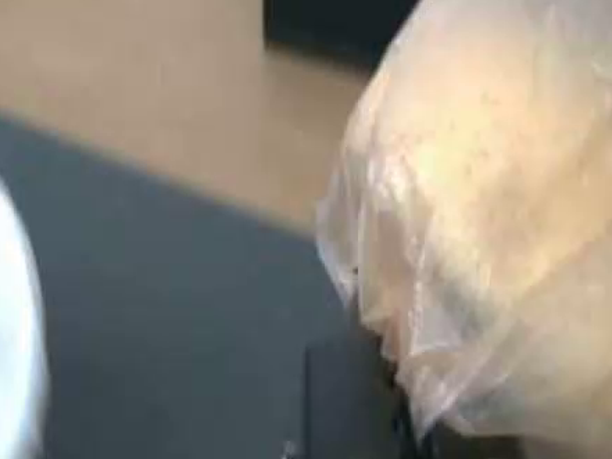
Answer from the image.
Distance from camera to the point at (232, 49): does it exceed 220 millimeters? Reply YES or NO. YES
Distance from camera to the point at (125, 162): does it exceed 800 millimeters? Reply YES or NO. NO
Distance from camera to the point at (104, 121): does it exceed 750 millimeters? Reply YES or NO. NO
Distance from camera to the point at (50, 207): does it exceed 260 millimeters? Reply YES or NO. YES
